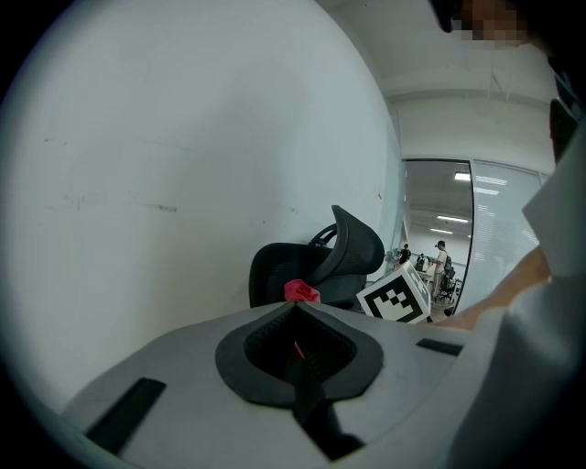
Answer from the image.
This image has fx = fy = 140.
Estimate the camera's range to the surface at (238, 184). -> 25.2 cm.
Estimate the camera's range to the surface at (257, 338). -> 6.6 cm.
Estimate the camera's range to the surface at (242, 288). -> 28.1 cm.
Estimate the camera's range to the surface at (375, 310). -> 13.1 cm.
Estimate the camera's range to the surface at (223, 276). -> 25.2 cm.
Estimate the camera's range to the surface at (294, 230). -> 36.7 cm.
